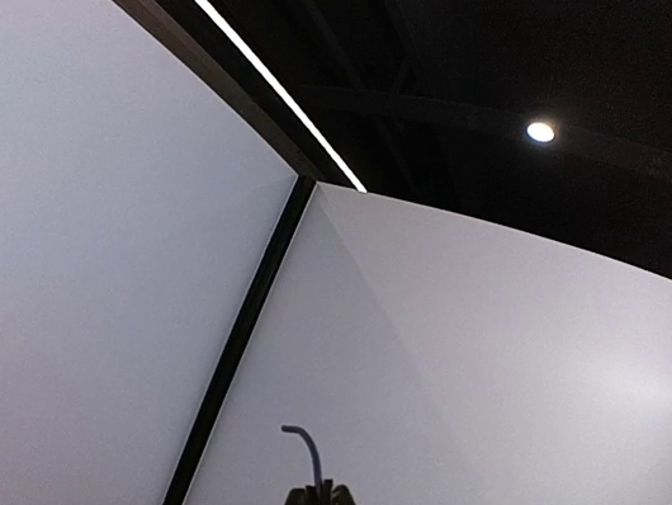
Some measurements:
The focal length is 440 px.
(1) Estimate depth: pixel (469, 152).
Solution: Around 3.245 metres.
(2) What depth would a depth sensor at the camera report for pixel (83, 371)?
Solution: About 0.574 metres from the camera.
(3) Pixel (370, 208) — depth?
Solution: Maybe 0.860 metres.
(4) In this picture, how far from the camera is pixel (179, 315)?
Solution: I'd estimate 0.736 metres.
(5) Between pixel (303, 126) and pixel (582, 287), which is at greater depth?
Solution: Pixel (303, 126) is further.
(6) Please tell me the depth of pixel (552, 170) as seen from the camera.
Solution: That's 2.919 metres.
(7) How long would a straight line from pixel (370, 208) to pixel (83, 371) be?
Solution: 0.602 metres or so.
